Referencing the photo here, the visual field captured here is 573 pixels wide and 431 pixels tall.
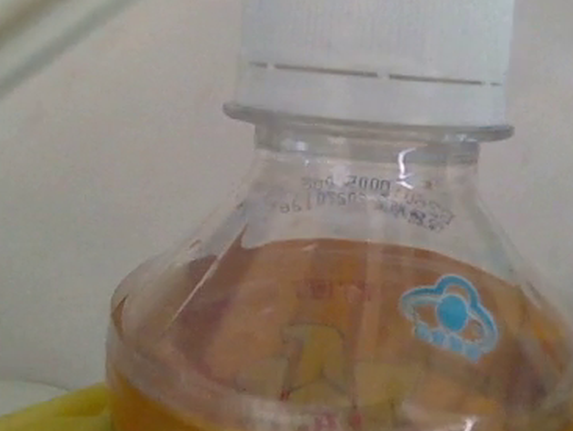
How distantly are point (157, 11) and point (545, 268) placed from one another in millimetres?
223

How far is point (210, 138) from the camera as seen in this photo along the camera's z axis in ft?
0.974

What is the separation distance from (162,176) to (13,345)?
10.8 cm

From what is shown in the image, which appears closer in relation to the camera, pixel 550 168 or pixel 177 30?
pixel 550 168

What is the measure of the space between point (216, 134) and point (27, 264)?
0.371 ft

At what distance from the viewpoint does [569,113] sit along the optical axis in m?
0.262

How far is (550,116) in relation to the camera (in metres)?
0.264

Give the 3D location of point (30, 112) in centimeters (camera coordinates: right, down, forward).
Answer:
(-13.0, -5.3, 31.9)

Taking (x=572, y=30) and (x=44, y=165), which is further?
(x=44, y=165)

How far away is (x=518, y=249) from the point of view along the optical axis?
0.858 feet

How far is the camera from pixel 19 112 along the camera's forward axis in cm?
32.0

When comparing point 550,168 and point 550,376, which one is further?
point 550,168

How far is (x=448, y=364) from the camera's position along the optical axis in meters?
0.062

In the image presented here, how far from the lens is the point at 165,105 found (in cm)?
30.4

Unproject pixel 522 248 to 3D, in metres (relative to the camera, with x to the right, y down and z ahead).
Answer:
(0.102, 0.014, 0.262)

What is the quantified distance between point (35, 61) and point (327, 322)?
0.304m

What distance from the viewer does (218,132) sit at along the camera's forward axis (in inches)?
11.67
